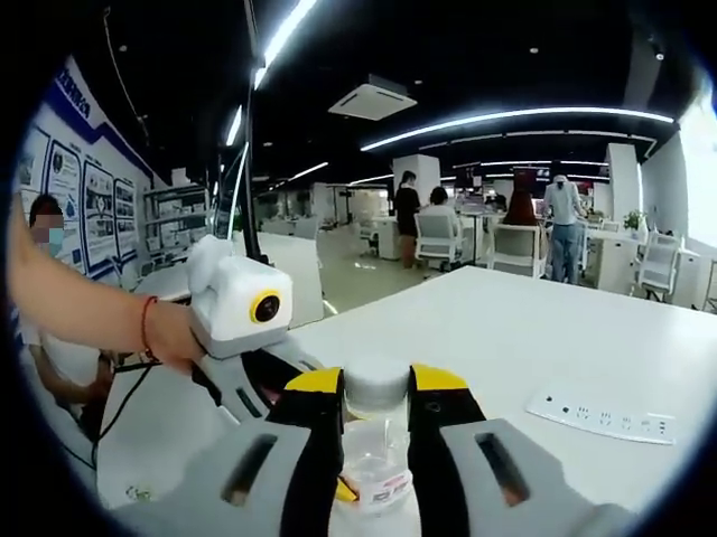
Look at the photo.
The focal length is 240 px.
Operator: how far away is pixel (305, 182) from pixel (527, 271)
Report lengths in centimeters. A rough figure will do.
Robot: I'd say 476 centimeters.
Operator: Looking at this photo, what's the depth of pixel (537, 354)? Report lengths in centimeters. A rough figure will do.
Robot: It's about 32 centimeters away.
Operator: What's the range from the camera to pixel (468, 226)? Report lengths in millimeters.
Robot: Somewhere near 3401 millimeters.
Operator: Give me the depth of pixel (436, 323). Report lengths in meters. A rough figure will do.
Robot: Pixel (436, 323) sits about 0.49 meters away.
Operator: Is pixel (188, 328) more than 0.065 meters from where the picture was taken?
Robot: Yes
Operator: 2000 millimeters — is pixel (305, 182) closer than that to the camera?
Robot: No
